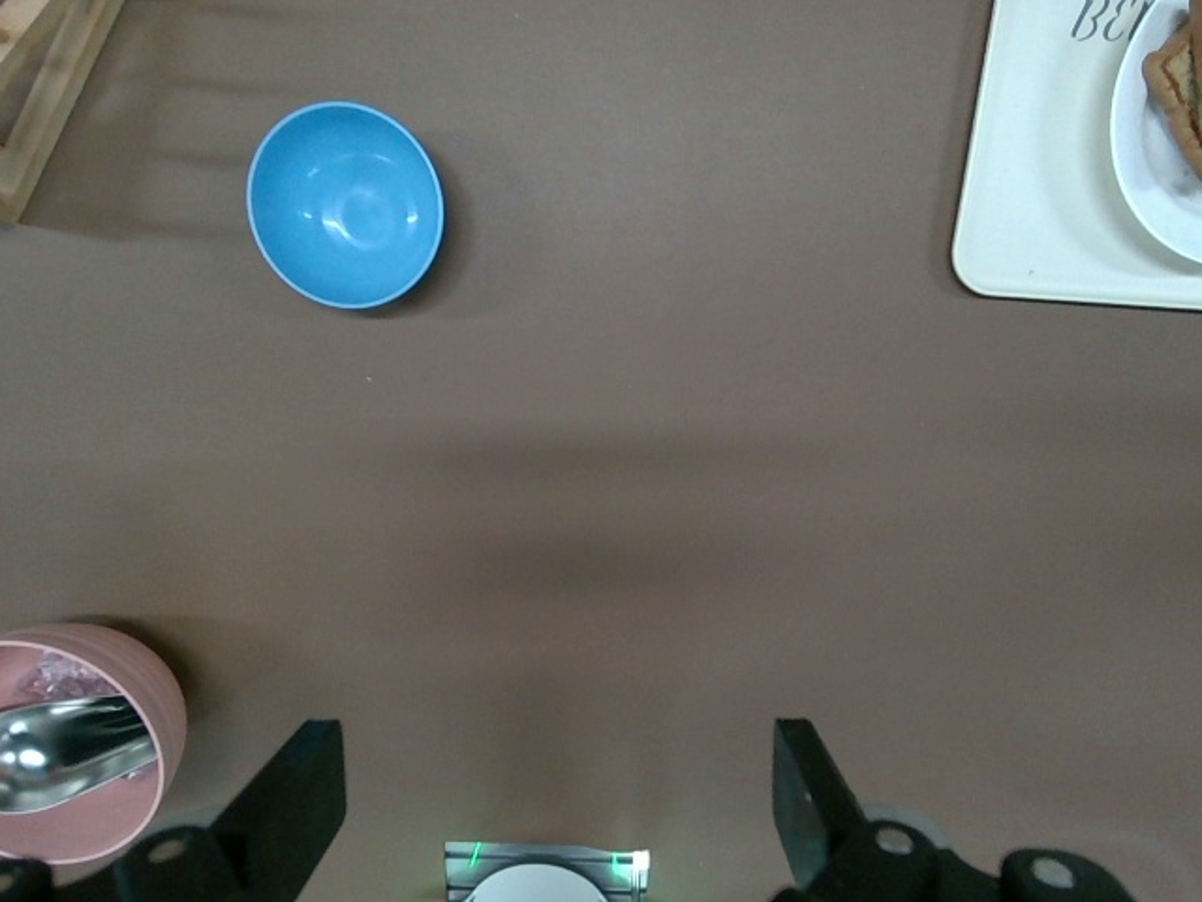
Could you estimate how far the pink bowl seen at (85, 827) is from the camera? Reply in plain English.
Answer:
The pink bowl seen at (85, 827) is at a depth of 59.8 cm.
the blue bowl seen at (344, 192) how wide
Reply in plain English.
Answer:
The breadth of the blue bowl seen at (344, 192) is about 13.1 cm.
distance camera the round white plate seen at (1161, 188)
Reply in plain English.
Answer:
The range from the camera to the round white plate seen at (1161, 188) is 52.9 cm.
